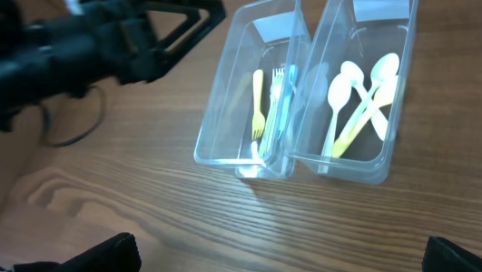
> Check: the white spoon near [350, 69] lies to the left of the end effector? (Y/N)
N
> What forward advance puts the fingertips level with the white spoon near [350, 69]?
42 centimeters
